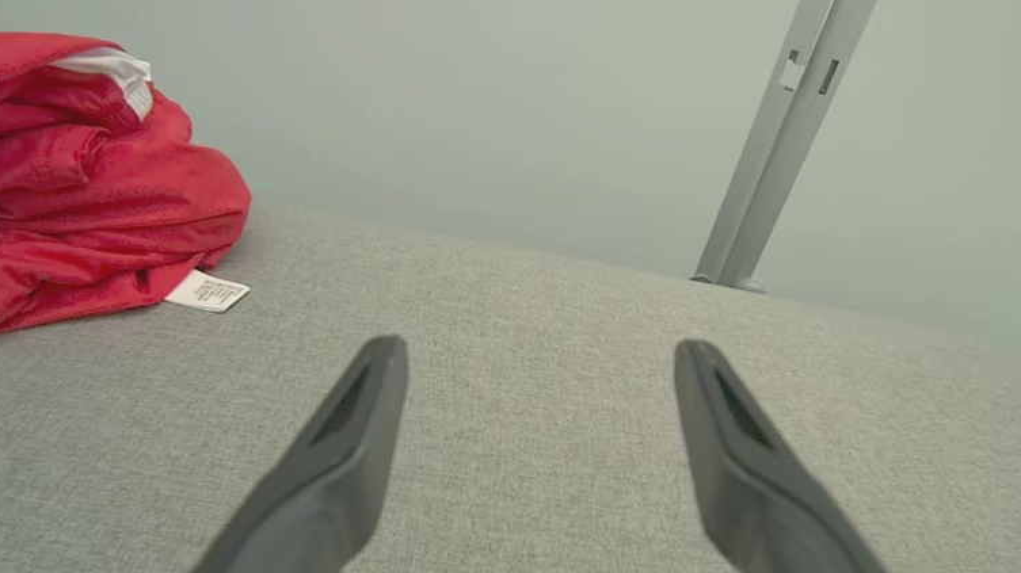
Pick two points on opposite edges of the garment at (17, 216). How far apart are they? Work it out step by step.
Physical size: about 12.5 cm
Edge pixels: (14, 35), (20, 327)
Apparent size = sqrt((20 - 14)^2 + (327 - 35)^2) = 292 px
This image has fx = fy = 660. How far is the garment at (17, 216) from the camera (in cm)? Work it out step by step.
Depth = focal length * physical size / apparent size = 660 * 12.5 / 292 = 28.3 cm
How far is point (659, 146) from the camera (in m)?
0.718
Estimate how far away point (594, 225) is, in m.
0.768
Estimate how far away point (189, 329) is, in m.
0.311
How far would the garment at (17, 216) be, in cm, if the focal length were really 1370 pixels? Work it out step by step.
Depth = focal length * physical size / apparent size = 1370 * 12.5 / 292 = 58.6 cm
